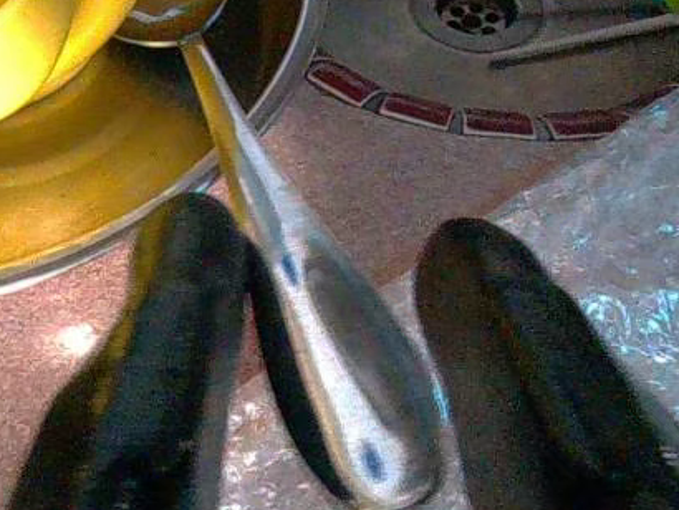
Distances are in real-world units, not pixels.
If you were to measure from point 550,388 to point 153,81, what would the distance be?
0.15 m

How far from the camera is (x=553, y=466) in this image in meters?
0.07

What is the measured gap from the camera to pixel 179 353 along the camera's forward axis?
0.225 feet

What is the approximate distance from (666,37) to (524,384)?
16.42 inches

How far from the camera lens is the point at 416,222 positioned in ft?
0.54

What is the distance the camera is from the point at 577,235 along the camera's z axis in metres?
0.14

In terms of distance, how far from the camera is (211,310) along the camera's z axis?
78 millimetres

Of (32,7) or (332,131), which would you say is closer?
(32,7)

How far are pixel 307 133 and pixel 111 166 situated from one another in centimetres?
5.2

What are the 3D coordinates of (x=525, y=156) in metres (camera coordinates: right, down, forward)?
(0.047, -0.025, 0.172)

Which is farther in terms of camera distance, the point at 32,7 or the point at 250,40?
the point at 250,40

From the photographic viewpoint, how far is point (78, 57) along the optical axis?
0.15 m

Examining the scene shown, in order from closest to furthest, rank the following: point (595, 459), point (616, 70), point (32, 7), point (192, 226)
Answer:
point (595, 459), point (192, 226), point (32, 7), point (616, 70)

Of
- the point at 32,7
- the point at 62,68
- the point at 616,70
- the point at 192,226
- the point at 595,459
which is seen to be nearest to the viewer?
the point at 595,459

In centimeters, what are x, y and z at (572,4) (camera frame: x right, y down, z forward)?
(14.8, -16.0, 43.0)

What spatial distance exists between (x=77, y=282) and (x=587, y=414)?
125 mm

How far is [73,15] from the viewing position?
135mm

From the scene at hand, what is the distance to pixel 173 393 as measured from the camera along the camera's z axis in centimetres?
6.5

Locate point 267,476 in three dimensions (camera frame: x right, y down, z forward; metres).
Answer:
(-0.013, 0.039, 0.121)

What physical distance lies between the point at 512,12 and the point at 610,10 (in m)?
0.06

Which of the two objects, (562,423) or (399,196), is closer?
(562,423)

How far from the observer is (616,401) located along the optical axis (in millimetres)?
67

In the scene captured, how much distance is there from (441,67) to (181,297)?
0.36m
